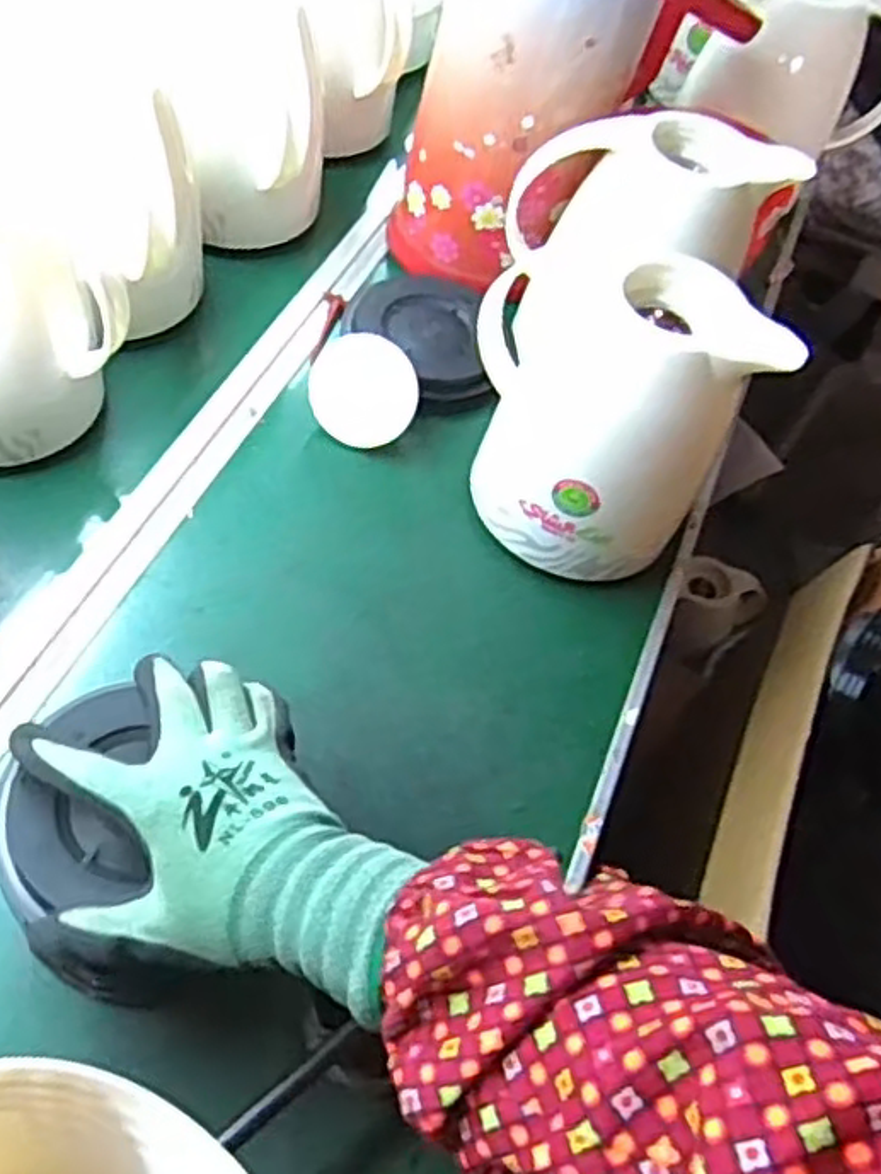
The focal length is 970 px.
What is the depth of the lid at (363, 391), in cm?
76.3
